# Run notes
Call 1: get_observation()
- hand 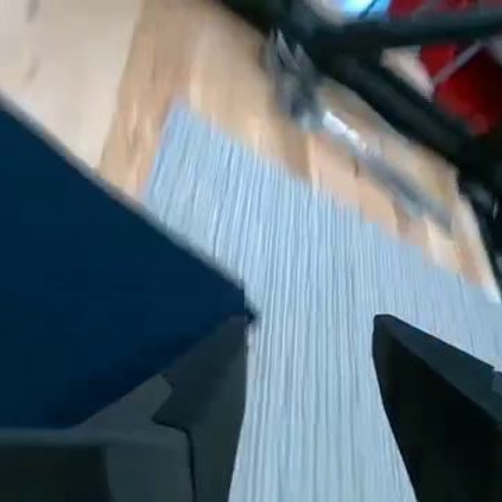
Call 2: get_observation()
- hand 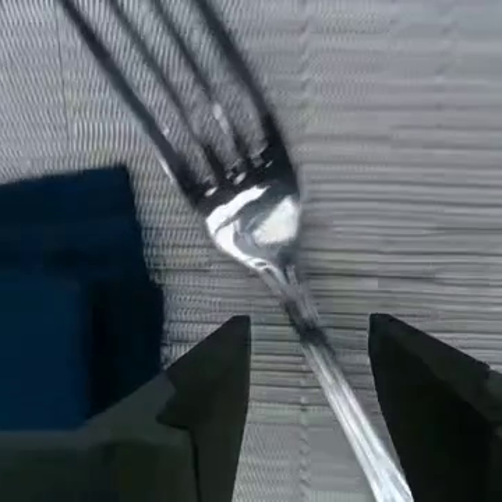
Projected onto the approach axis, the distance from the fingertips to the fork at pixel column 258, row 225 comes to 1 cm.
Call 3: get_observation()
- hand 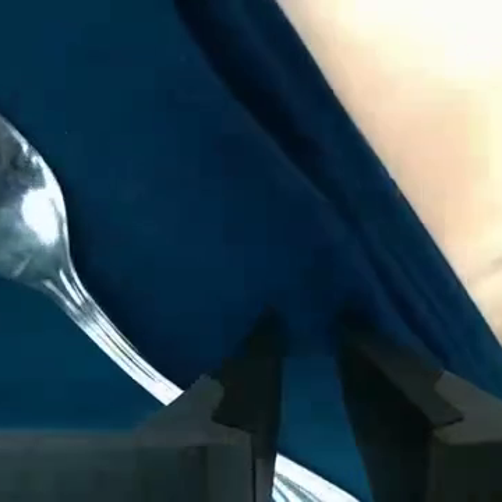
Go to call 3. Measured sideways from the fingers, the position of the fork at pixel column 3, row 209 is 7 cm to the left.
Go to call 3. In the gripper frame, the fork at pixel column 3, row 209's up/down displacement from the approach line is 3 cm up.
